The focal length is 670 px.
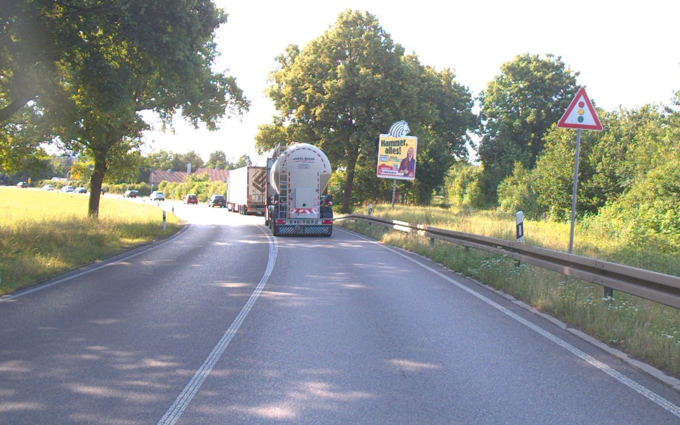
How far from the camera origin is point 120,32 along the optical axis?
14.9m

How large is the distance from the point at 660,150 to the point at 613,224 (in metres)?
4.04

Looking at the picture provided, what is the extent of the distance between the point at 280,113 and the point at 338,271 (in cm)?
3471

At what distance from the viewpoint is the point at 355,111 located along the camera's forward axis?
4494 cm

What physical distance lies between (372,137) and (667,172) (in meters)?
24.8

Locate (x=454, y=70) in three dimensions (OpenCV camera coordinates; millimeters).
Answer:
(13071, -15468, 75395)

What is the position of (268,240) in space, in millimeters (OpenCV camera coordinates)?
(-2686, 990, 25064)

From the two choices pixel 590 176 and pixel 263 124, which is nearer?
pixel 590 176

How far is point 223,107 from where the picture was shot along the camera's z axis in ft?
141

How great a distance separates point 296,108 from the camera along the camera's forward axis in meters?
47.4

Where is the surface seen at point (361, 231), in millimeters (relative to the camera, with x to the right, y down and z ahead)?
(994, 850, 31120)

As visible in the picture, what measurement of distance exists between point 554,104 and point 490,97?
653cm

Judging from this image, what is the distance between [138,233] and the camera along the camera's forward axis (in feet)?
92.3

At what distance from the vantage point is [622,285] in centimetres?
796

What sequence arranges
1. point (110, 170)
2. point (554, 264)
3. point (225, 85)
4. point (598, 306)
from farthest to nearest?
point (225, 85)
point (110, 170)
point (554, 264)
point (598, 306)

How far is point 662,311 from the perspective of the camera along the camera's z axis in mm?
7178

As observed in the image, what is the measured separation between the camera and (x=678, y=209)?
2059 cm

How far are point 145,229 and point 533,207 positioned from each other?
24.9 m

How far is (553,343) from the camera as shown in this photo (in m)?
7.28

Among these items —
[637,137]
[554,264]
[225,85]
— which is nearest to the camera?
[554,264]

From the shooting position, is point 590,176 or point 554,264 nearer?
point 554,264

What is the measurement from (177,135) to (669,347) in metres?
41.5

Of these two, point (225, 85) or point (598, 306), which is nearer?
point (598, 306)
